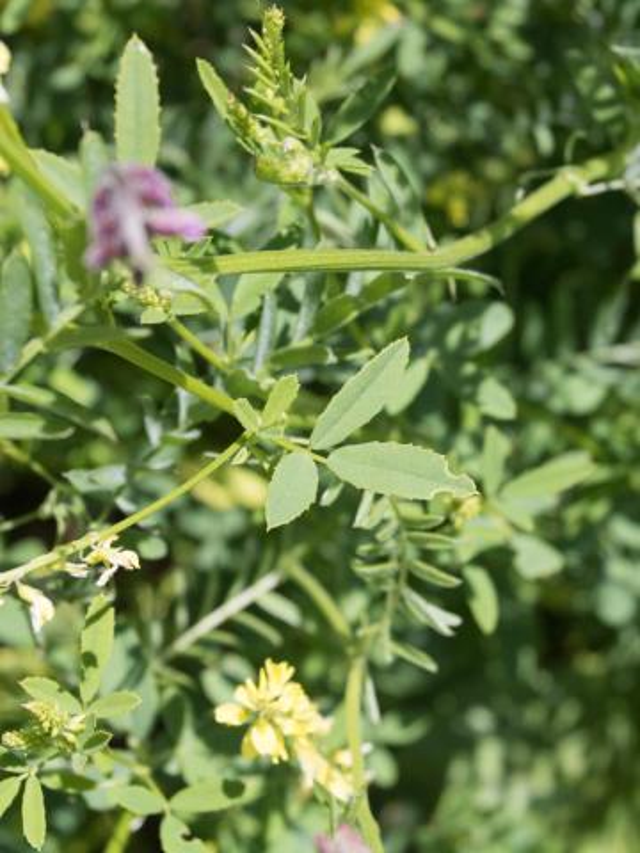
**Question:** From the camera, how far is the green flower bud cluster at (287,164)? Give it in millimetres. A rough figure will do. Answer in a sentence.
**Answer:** It's about 337 millimeters away.

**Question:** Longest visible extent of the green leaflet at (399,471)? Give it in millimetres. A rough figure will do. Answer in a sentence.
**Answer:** It measures roughly 24 millimeters.

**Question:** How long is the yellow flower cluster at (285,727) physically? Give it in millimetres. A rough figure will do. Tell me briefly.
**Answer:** Estimated 28 millimeters.

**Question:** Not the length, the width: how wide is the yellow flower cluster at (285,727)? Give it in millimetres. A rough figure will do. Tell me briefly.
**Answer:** The yellow flower cluster at (285,727): about 15 millimeters.

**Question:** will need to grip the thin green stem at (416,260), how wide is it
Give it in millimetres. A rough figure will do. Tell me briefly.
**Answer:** Best guess: 3 millimeters.

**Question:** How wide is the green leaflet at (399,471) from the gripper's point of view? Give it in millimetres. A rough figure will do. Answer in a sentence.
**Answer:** My estimate is 8 millimeters.

